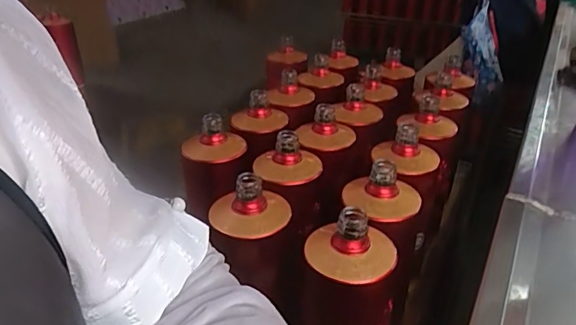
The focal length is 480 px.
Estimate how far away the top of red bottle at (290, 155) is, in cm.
54.7
